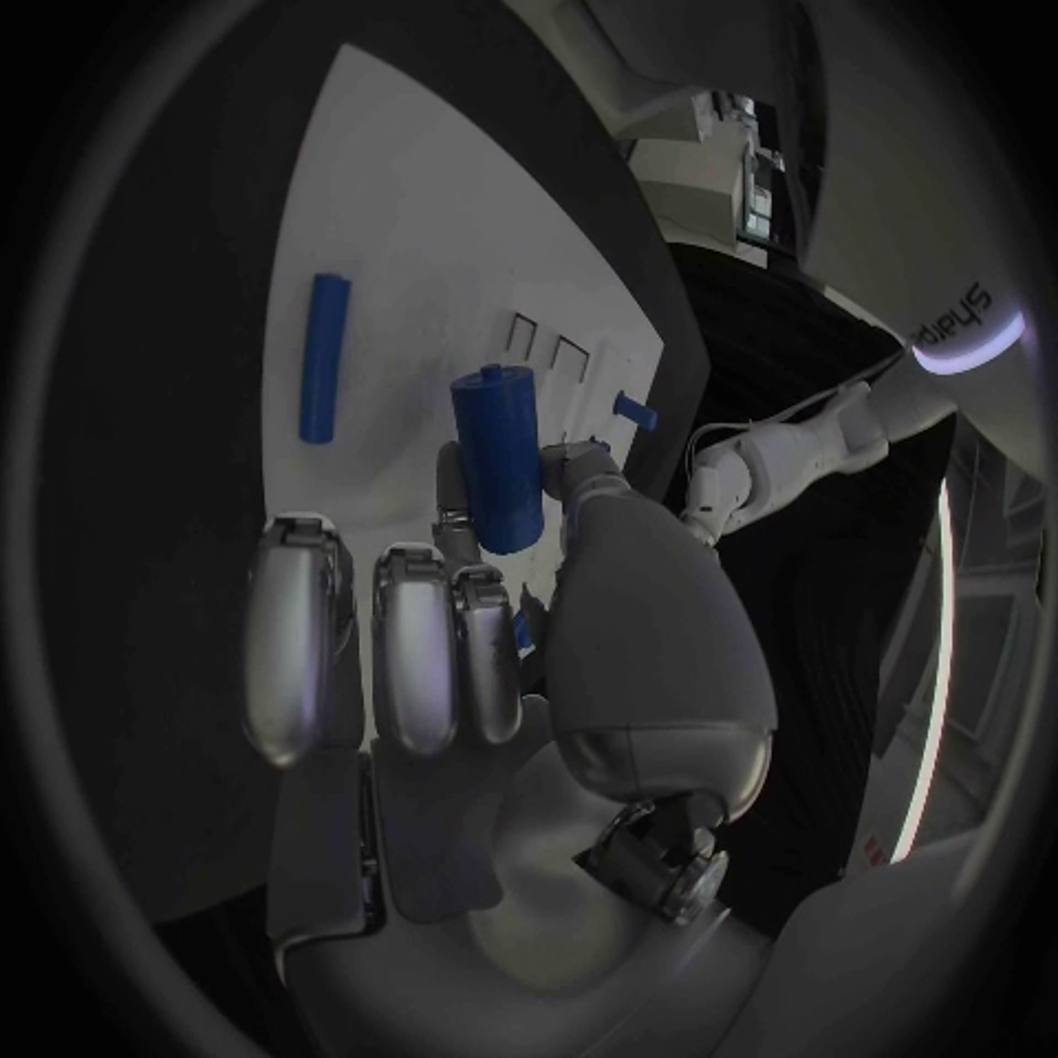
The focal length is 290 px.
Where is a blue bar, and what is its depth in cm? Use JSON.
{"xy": [322, 360], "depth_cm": 8.5}
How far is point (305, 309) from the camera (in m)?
0.08
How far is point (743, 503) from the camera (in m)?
0.37
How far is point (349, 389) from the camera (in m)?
0.11
